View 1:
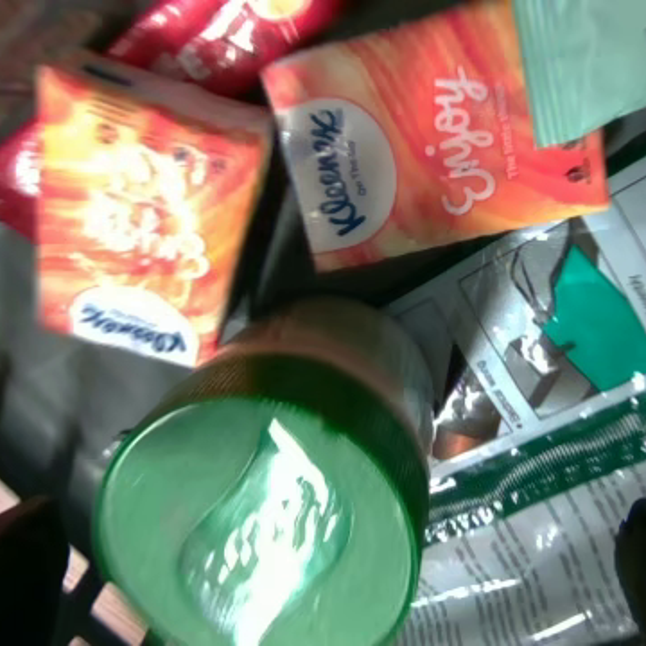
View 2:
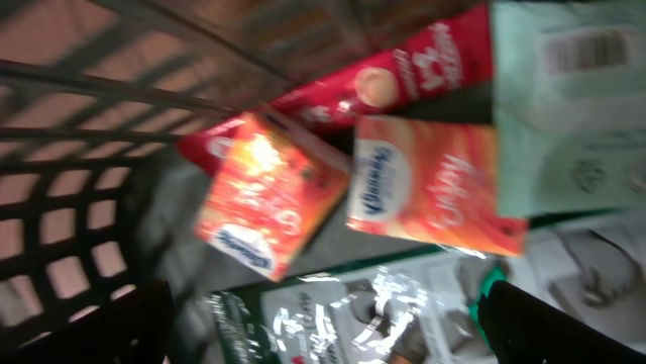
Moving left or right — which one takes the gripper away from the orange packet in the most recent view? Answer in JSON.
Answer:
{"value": "left"}
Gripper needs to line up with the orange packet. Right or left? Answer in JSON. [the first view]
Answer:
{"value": "left"}
